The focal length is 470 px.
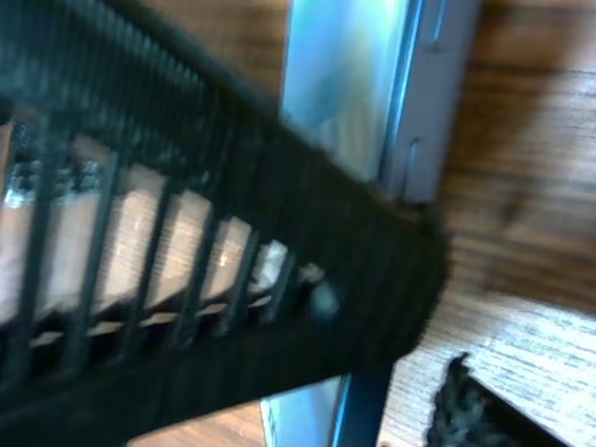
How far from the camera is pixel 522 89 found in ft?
0.318

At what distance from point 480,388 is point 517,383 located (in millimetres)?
44

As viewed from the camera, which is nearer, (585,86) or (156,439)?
(585,86)

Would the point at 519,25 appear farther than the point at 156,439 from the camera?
No

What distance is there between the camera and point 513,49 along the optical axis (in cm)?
9.6

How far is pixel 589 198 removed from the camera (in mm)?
96

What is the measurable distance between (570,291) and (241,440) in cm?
14.8

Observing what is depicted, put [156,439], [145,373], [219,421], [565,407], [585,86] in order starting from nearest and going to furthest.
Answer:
[145,373]
[585,86]
[565,407]
[219,421]
[156,439]

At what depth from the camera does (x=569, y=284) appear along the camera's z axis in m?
0.103

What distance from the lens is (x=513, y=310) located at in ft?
0.367

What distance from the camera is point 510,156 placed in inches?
4.02

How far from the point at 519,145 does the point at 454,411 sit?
0.057 m

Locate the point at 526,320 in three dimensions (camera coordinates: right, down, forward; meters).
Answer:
(0.054, 0.023, 0.111)

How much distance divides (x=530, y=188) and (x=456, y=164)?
17 mm

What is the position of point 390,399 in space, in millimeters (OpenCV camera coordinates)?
(28, 54, 143)

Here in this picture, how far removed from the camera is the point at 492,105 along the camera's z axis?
3.98 inches

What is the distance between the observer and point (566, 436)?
0.373 feet

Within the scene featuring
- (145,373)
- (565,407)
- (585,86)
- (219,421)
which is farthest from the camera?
(219,421)

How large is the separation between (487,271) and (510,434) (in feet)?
0.173

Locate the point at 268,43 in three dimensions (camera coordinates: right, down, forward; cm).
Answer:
(-0.8, -5.1, 13.0)

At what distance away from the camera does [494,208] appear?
0.352 feet

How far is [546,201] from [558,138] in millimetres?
14
